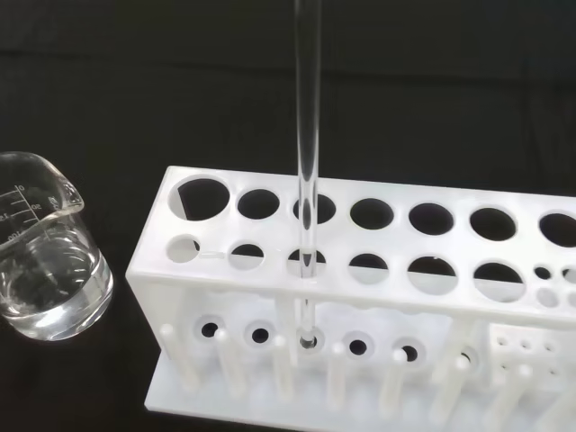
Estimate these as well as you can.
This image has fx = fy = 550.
<question>What's the camera depth reading for the spot at (173, 104)?</question>
<answer>46.2 cm</answer>
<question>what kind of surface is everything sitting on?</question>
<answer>a plain black surface</answer>
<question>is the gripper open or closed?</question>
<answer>can't tell, no gripper in view</answer>
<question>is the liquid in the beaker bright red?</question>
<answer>no, it's clear</answer>
<question>Give me the range from the camera to the spot at (161, 38).</question>
<answer>52.3 cm</answer>
